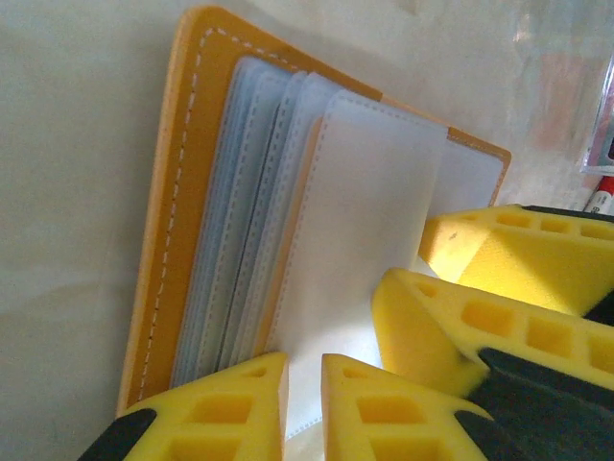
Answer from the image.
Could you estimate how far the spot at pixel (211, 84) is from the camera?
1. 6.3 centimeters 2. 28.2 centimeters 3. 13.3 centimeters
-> 1.
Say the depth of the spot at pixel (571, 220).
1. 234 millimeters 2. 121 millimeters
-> 2.
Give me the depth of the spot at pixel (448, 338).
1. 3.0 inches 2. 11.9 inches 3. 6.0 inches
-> 1.
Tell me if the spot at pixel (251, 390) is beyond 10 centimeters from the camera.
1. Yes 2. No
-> 2.
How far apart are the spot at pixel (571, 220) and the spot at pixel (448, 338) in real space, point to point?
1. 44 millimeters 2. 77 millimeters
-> 2.
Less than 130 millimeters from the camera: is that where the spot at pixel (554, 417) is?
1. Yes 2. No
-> 1.
